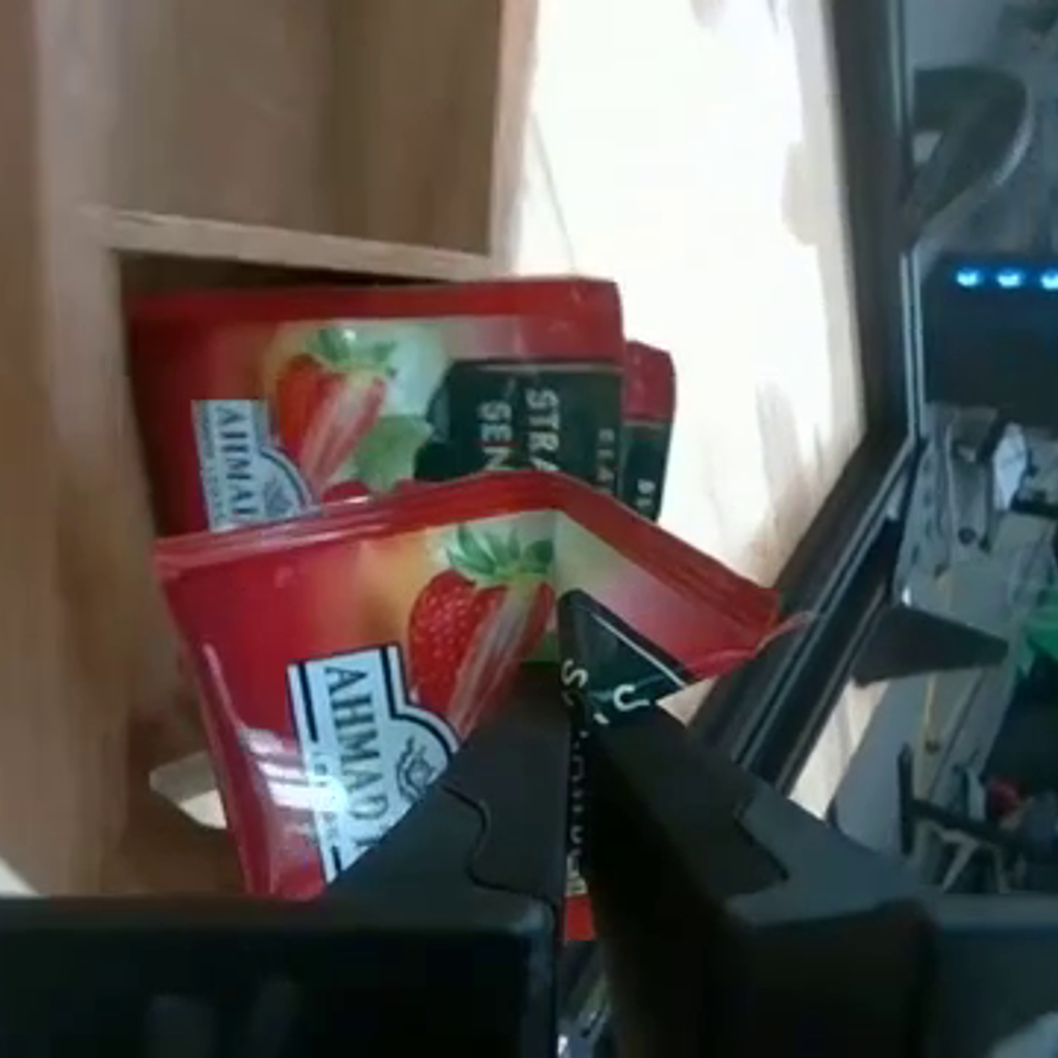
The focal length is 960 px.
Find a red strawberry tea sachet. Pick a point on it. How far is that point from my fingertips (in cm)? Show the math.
Where the fingertips would meet: pixel (569, 695), depth ~ 10.9 cm
Red strawberry tea sachet: pixel (365, 612), depth ~ 10.0 cm
Ahead = object depth - fingertip depth = 10.0 - 10.9 = -0.9 cm
Right of the fingertips ~ -2.2 cm
Down from the fingertips ~ -1.0 cm
Distance = sqrt(ahead**2 + right**2 + down**2) = sqrt((-0.9)**2 + (-2.2)**2 + (-1.0)**2) = 2.6 cm
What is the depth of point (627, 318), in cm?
27.4
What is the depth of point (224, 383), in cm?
12.7
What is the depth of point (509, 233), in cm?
15.1
